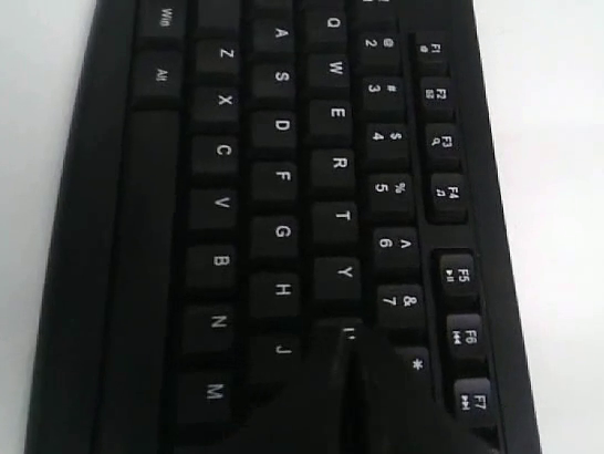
In the left-right direction, the keyboard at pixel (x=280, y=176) is displaced from the claw by 2 centimetres left.
Looking down the gripper's axis, the fingertips are behind the keyboard by 7 centimetres.
In my own camera frame, to point at the keyboard I have to go up.
